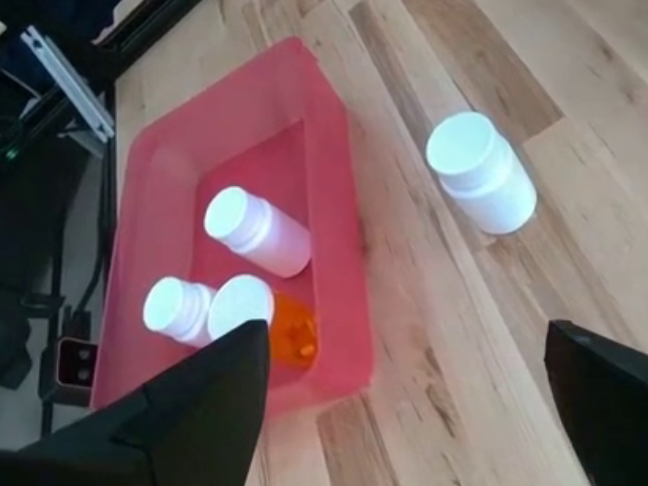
Measured at the fingertips, my distance to the white bottle near x=475, y=163 is 15.1 cm.
For alignment with the red basket near x=254, y=138, the direction of travel is left.
Ignoring sideways offset, the red basket near x=254, y=138 is ahead of the fingertips along the gripper's pointing direction by 35.8 cm.
